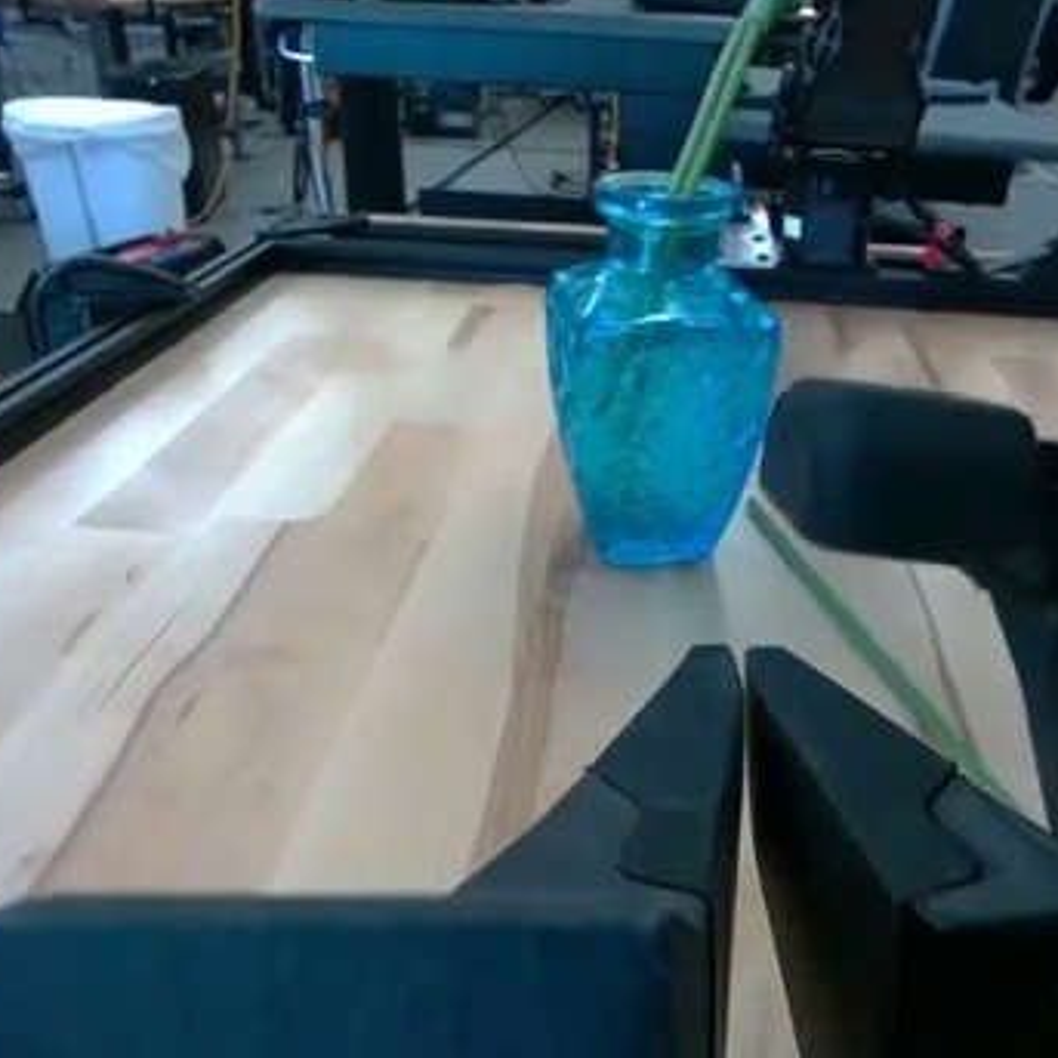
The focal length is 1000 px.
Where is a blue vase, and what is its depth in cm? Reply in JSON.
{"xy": [661, 331], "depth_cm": 30.1}
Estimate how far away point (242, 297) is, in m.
0.596
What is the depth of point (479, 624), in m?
0.317
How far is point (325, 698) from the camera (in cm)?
28.1
